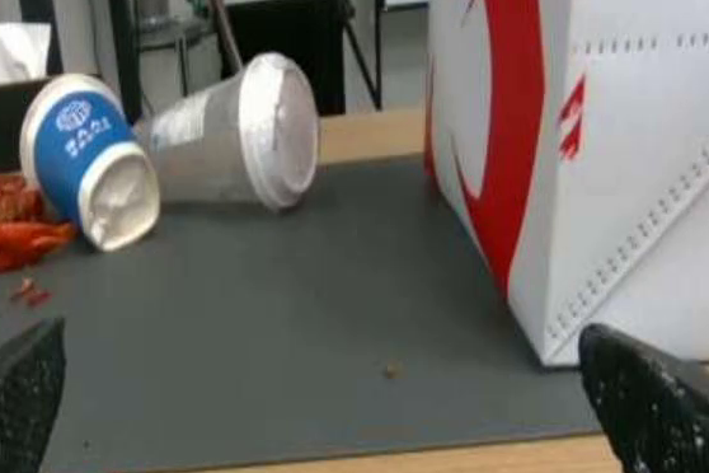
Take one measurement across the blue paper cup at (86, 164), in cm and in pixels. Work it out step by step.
Physical size ≈ 8.7 cm
Opposite edges: (41, 190), (135, 137)
Size in pixels = √((135 - 41)² + (190 - 137)²) = 108 px
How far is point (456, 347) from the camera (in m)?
0.265
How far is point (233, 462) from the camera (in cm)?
21.3
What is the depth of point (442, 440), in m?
0.209
